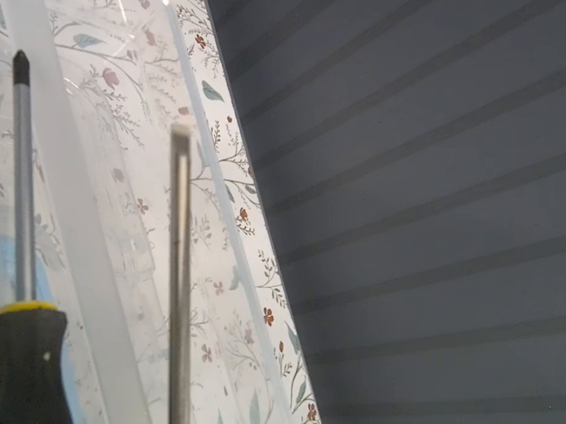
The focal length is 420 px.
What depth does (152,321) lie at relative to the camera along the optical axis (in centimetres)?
27.0

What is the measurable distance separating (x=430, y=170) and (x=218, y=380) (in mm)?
267

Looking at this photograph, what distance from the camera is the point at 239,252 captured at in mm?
382

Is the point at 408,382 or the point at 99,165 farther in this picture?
the point at 408,382

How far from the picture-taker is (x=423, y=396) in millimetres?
436

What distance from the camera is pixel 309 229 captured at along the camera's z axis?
49.5 cm

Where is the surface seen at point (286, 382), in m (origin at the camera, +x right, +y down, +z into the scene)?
(0.001, 0.145, 0.380)

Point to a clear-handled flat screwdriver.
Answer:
[179,276]

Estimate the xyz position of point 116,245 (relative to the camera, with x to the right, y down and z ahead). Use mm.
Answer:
(-111, 20, 264)

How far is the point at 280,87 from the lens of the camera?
0.515 m

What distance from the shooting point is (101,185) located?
0.270 meters

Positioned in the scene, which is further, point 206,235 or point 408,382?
point 408,382

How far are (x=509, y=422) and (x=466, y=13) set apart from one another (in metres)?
0.330

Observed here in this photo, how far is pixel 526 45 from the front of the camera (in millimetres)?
407

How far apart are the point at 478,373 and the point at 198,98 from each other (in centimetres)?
34.3

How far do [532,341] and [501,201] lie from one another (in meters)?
0.111

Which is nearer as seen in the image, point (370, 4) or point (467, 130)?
point (467, 130)

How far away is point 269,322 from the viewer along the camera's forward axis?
0.389 meters
